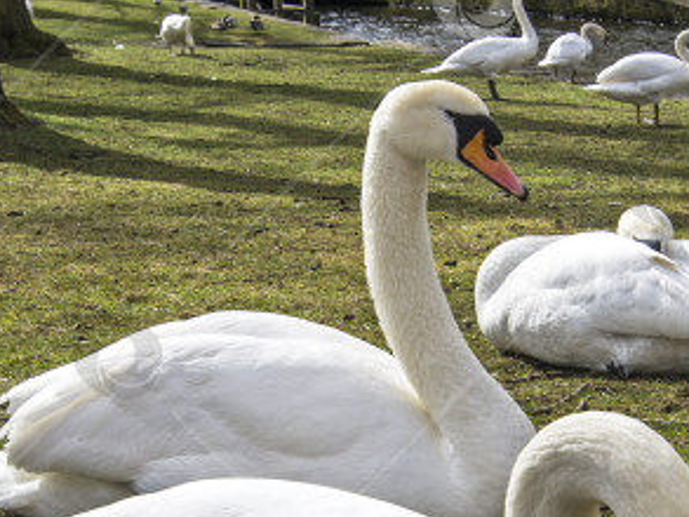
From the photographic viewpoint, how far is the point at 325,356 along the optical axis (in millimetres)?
4493

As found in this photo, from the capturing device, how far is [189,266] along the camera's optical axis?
8244 millimetres

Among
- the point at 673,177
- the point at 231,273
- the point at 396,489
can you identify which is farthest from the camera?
the point at 673,177

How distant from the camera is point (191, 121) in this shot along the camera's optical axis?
1433cm

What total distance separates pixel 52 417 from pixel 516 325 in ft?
8.18

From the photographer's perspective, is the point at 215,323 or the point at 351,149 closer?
the point at 215,323

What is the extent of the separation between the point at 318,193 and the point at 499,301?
4.18m

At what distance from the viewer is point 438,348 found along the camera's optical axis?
14.8 feet

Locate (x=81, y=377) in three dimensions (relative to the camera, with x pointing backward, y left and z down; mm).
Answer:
(-4590, 801, 366)

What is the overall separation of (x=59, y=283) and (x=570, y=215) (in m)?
3.34

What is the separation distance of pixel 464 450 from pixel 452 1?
1167 inches

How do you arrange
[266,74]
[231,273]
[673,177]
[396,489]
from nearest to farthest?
[396,489] < [231,273] < [673,177] < [266,74]

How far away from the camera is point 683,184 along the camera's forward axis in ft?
35.7

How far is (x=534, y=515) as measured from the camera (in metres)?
3.09

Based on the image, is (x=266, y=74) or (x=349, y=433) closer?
(x=349, y=433)

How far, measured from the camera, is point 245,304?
7.32 metres

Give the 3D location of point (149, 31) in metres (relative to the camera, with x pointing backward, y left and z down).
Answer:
(-25.11, 3.17, -3.68)

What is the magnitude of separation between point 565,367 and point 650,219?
0.84 meters

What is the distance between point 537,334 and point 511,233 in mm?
2874

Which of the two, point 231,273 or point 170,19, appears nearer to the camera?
point 231,273

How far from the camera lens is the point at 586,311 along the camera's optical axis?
6.13 meters

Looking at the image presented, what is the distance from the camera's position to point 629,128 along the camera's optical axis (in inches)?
557

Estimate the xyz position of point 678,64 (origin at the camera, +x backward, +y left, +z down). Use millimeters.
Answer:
(-14440, -3230, -1867)
